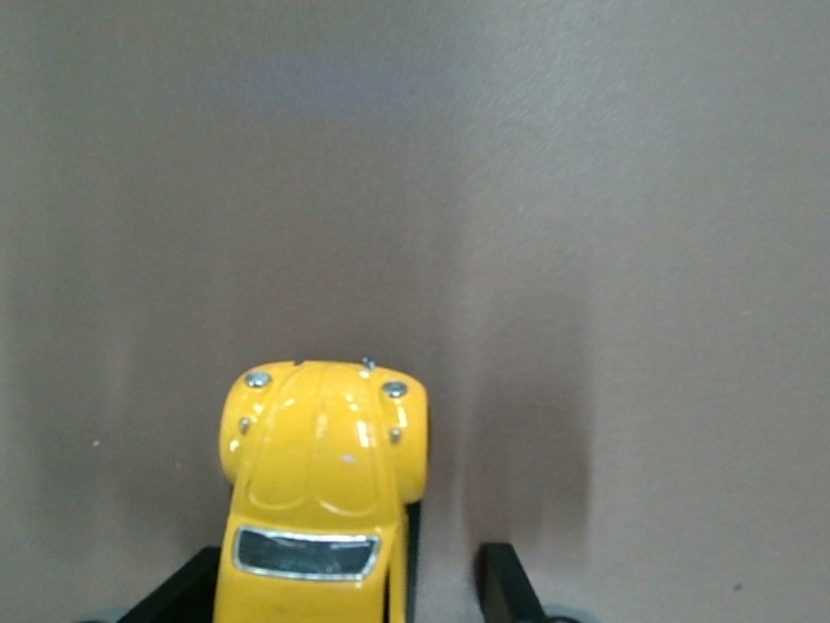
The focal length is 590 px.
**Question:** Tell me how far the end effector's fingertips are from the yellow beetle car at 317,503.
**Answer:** 0.059 meters

